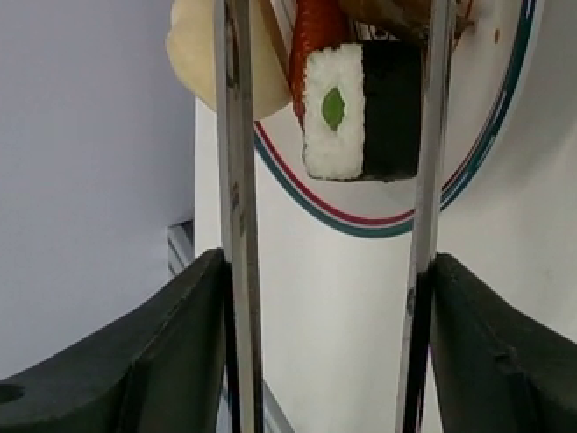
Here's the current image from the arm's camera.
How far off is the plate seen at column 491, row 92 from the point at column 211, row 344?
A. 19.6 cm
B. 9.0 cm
B. 9.0 cm
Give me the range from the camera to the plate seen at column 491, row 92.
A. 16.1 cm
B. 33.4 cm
A. 16.1 cm
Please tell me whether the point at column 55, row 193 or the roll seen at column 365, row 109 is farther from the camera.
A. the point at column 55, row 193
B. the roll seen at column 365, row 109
A. the point at column 55, row 193
